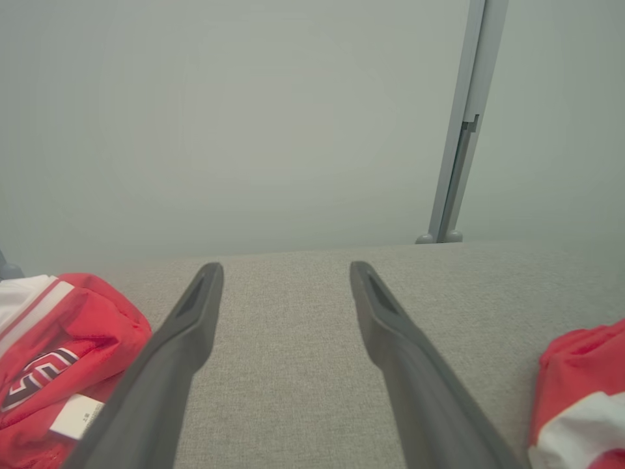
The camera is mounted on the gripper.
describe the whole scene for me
Two dark gripper fingers reach out over a grey, fabric-like surface. Red and white cloth items sit at the left and right edges, partly cut off. Behind the surface is a plain pale panel with a metal post on the right side.

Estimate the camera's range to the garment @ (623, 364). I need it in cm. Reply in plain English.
Roughly 20.3 centimetres from the viewpoint.

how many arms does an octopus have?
Eight arms

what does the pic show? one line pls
A gripper's view of a grey surface with red and white fabric items at either side and a pale panel behind.

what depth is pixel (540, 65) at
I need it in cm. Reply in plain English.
The depth is 64.8 centimetres.

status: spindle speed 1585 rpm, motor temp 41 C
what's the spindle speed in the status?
The spindle speed is 1585 rpm.

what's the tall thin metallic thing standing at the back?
It's a metal post or frame piece against the pale panel.

